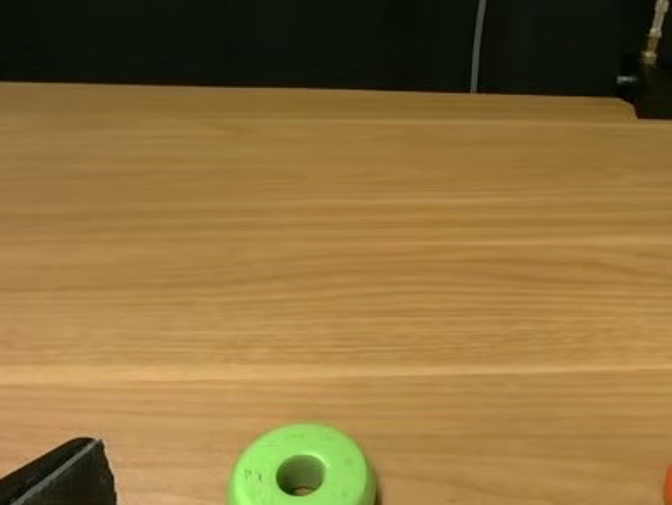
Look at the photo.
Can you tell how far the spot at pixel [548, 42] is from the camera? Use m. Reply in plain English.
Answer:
Somewhere near 0.662 metres.
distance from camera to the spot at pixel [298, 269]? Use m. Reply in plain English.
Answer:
That's 0.377 metres.
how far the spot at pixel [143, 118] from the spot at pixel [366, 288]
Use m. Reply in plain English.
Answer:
Best guess: 0.274 metres.
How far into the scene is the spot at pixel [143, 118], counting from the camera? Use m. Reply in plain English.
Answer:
0.544 metres, roughly.
